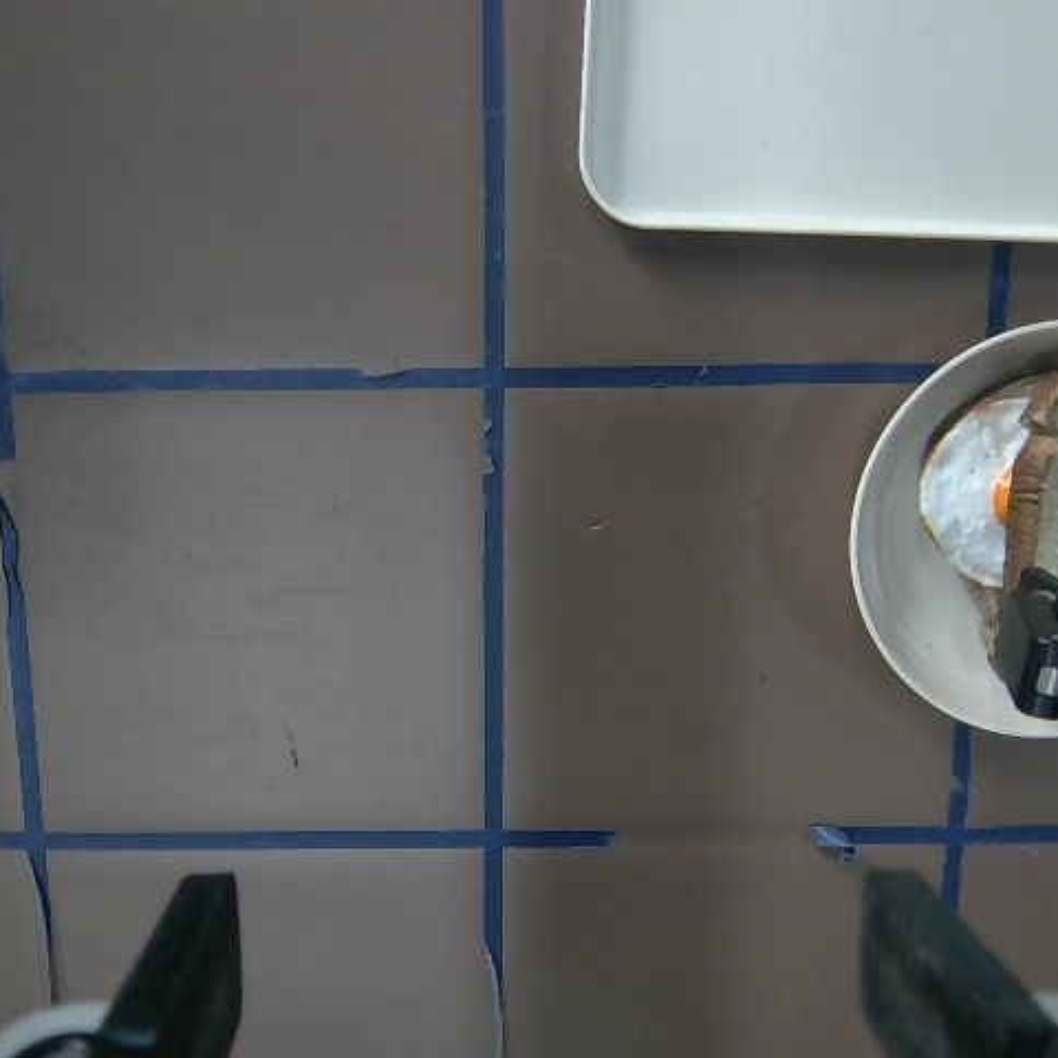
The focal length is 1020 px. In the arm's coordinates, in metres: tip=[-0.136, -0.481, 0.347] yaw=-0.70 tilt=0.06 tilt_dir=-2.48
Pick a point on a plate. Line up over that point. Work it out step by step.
Plate: at (898, 598)
Where the gripper would land: (495, 535)
Error right in the picture ≈ 0.198 m
Error up in the picture ≈ -0.032 m
Picture right, in the arm's axes = (cos(yaw), sin(yaw)) = (cos(-0.70), sin(-0.70)) = (0.765, -0.644)
Picture up, in the arm's axes = (-sin(yaw), cos(yaw)) = (0.644, 0.765)
Move = error right * picture right + error up * picture up = 0.198 * (0.765, -0.644) + (-0.032) * (0.644, 0.765) = (0.131, -0.152) m
Goal = tip + move = (-0.136, -0.481) + (0.131, -0.152) = (-0.005, -0.633) m
Length of the move = sqrt(0.131^2 + (-0.152)^2) = 0.201 m
Lined up before moving (within 0.02 m)? 0.201 >= 0.02, so no
